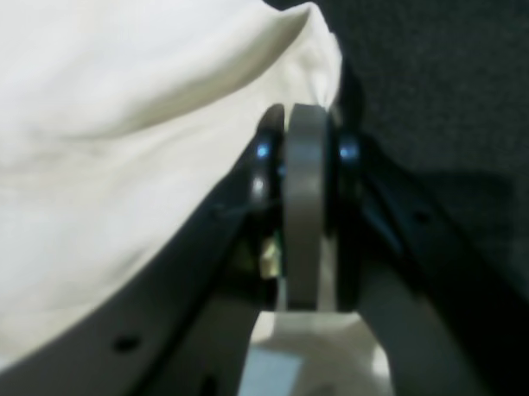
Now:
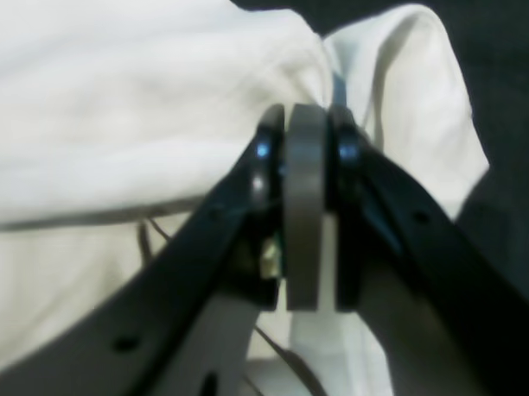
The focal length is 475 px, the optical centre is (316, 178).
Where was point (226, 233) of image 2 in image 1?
on the gripper
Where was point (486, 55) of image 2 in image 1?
out of view
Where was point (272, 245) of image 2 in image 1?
on the gripper
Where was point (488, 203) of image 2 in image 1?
out of view
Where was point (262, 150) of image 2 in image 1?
on the gripper
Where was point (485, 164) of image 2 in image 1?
out of view
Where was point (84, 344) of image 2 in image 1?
on the gripper
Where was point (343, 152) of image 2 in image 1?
on the gripper
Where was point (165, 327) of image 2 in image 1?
on the gripper
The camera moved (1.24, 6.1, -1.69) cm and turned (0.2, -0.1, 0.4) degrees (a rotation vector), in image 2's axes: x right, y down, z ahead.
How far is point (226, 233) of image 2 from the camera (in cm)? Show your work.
In image 1: it moves with the camera, so can't triangulate
Depth ~ 8.0 cm
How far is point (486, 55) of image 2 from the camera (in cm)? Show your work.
In image 1: out of view, so can't triangulate
Depth ~ 16.3 cm
